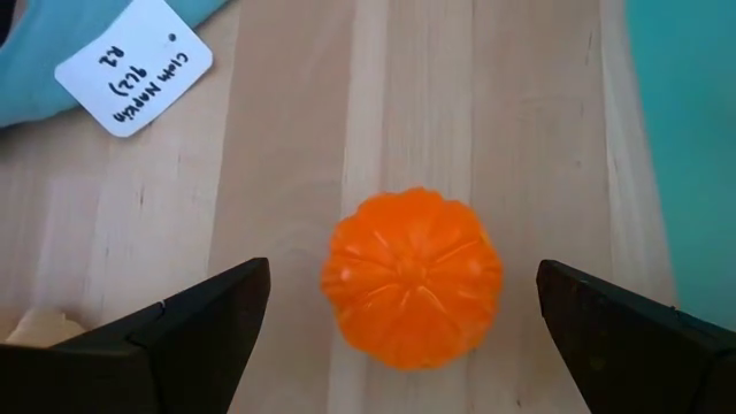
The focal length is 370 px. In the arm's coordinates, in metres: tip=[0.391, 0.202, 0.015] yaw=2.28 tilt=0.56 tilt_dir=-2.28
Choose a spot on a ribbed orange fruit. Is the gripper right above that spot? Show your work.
Ribbed orange fruit: at (412, 270)
Spot straight below the gripper: (405, 275)
Error right in the image: about 0.002 m
Error up in the image: about 0.001 m
Image right, in the arm's axes = (cos(yaw), sin(yaw)) = (cos(2.28), sin(2.28)) = (-0.651, 0.759)
Image up, in the arm's axes = (-sin(yaw), cos(yaw)) = (-0.759, -0.651)
Move = error right * image right + error up * image up = 0.002 * (-0.651, 0.759) + 0.001 * (-0.759, -0.651) = (-0.002, 0.001) m
New position = tip + move = (0.391, 0.202) + (-0.002, 0.001) = (0.389, 0.203) m
Distance to move = sqrt((-0.002)^2 + 0.001^2) = 0.002 m
Lined up (within 0.02 m)? 0.002 < 0.02, so yes
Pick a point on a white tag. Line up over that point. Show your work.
White tag: at (131, 73)
Spot straight below the gripper: (405, 275)
Error right in the image: about -0.104 m
Error up in the image: about 0.077 m
Image right, in the arm's axes = (cos(yaw), sin(yaw)) = (cos(2.28), sin(2.28)) = (-0.651, 0.759)
Image up, in the arm's axes = (-sin(yaw), cos(yaw)) = (-0.759, -0.651)
Move = error right * image right + error up * image up = -0.104 * (-0.651, 0.759) + 0.077 * (-0.759, -0.651) = (0.009, -0.129) m
New position = tip + move = (0.391, 0.202) + (0.009, -0.129) = (0.400, 0.073) m
Distance to move = sqrt(0.009^2 + (-0.129)^2) = 0.129 m
Already lined up (within 0.02 m)? 0.129 >= 0.02, so no
